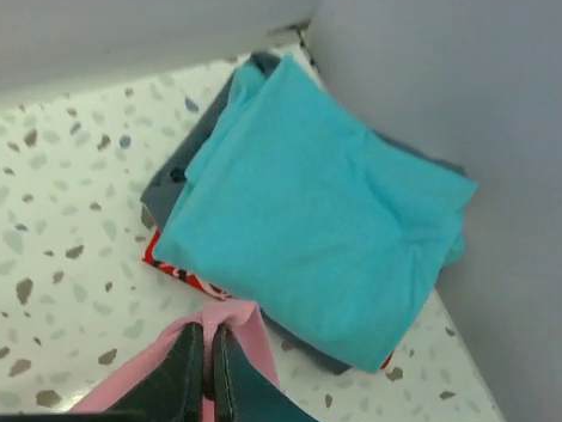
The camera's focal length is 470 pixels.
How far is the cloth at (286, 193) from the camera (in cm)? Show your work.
Actual size ≈ 21.3 cm
Edge pixels: (203, 146), (436, 278)
Size in the image = √((436 - 203)² + (278 - 146)²) = 268 px
Depth = focal length × actual size / size in the image = 470 × 21.3 / 268 = 37.4 cm
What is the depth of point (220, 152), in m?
0.376
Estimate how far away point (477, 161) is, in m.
0.454
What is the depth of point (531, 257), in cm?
43.3
